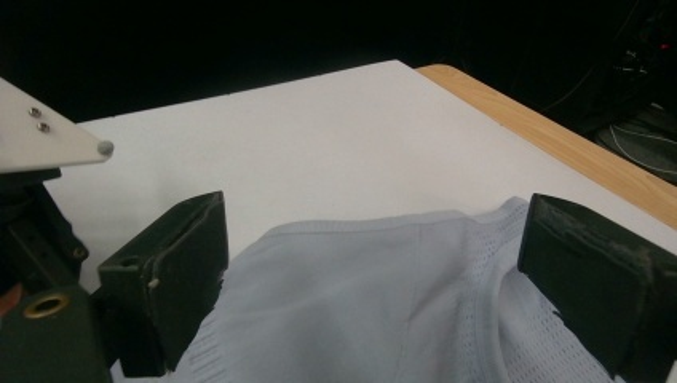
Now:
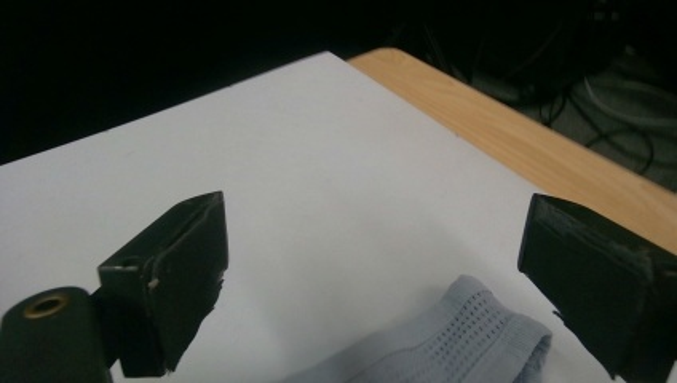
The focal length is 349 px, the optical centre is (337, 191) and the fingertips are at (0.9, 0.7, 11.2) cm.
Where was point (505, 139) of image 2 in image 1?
[539, 135]
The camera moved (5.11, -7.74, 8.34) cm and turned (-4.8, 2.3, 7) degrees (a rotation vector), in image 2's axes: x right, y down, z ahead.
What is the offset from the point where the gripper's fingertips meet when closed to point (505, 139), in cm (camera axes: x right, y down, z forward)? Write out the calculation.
Same point in image 1: (539, 135)
Lens distortion: small
Corrected for the turn = (539, 135) rotated by (4.8, -2.3, -7) degrees = (515, 83)
Shift in y = 83 - 139 = -56 px
Pixels from centre = 83 - 191 = -108 px
Depth = (focal length * move down - pixels from centre * move ahead) / shift = (349 * (-7.74) - (-108) * 8.34) / (-56) = (-2701.26 - (-900.72)) / (-56) = -1800.54 / (-56) = 32.2 cm
Right of the camera = (x - centre x) * depth / focal length = (505 - 337) * 32.2 / 349 = 15.5 cm
Down from the camera = (y - centre y) * depth / focal length = (139 - 191) * 32.2 / 349 = -4.8 cm
Offset = (right, down, depth) - fingertips = (15.5, -4.8, 32.2) - (0.9, 0.7, 11.2) = (14.6, -5.5, 21.0) cm
If I closed now, would that point be between the fingertips? no
